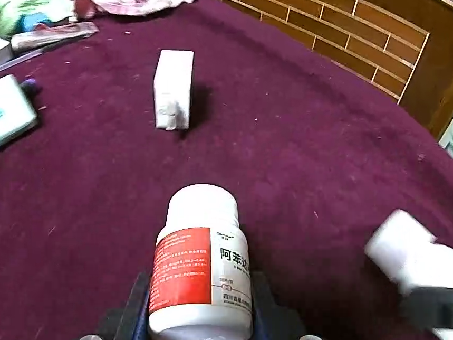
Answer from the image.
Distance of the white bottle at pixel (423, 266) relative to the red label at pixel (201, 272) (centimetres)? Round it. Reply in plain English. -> Between the red label at pixel (201, 272) and the white bottle at pixel (423, 266), the distance is 10cm.
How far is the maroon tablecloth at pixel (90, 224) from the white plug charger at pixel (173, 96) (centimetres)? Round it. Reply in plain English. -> The estimated distance from the white plug charger at pixel (173, 96) to the maroon tablecloth at pixel (90, 224) is 10cm.
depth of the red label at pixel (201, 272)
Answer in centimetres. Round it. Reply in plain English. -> Along the camera's viewing axis, the red label at pixel (201, 272) is 10cm out.
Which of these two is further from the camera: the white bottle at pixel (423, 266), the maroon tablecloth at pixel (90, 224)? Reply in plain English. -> Between the white bottle at pixel (423, 266) and the maroon tablecloth at pixel (90, 224), the object deeper in the scene is the maroon tablecloth.
